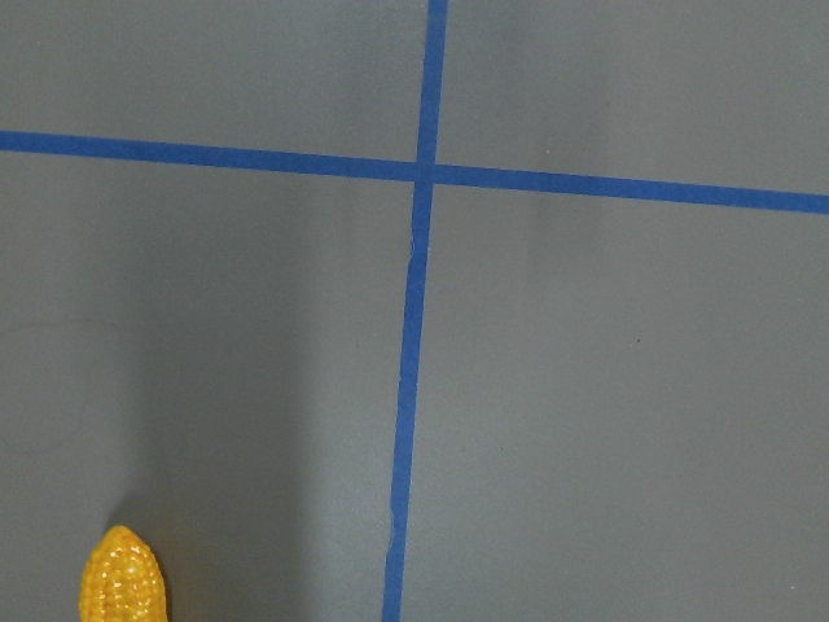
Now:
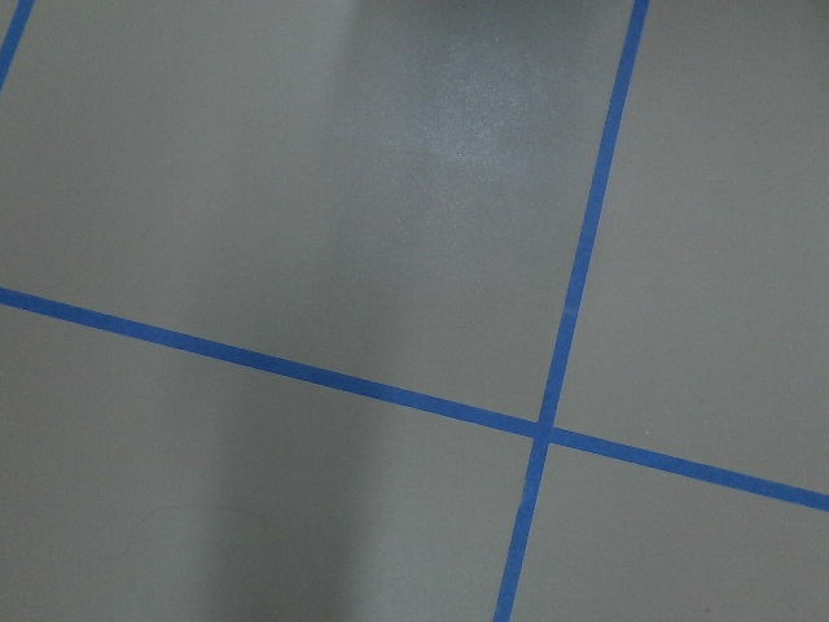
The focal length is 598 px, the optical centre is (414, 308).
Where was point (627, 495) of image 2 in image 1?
[533, 231]
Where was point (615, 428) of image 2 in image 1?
[511, 155]
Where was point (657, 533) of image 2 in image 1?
[573, 268]
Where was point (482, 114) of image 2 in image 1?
out of view
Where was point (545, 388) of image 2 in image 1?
[421, 120]
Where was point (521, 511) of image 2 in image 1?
[413, 268]
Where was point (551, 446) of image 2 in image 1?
[436, 186]
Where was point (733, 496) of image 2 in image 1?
[658, 212]
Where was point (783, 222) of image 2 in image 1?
out of view
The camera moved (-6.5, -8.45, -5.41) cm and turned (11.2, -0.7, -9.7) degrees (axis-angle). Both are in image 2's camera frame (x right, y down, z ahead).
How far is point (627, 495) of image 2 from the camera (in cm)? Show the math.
Same point in image 1: (533, 231)
Lens distortion: small
Without the rotation = (533, 231) rotated by (-11.2, 0.7, 9.7) degrees = (542, 370)
Disparity in y = 370 - 495 = -125 px
Pixels from centre = 370 - 308 = 62 px
Depth = (focal length * move down - pixels from centre * move ahead) / disparity = (598 * (-8.45) - 62 * (-5.41)) / (-125) = (-5053.1 - (-335.42)) / (-125) = -4717.68 / (-125) = 37.7 cm
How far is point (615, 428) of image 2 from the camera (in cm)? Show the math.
Same point in image 1: (511, 155)
Lens distortion: small
Without the rotation = (511, 155) rotated by (-11.2, 0.7, 9.7) degrees = (530, 293)
Disparity in y = 293 - 428 = -135 px
Pixels from centre = 293 - 308 = -15 px
Depth = (focal length * move down - pixels from centre * move ahead) / disparity = (598 * (-8.45) - (-15) * (-5.41)) / (-135) = (-5053.1 - 81.15) / (-135) = -5134.25 / (-135) = 38.0 cm
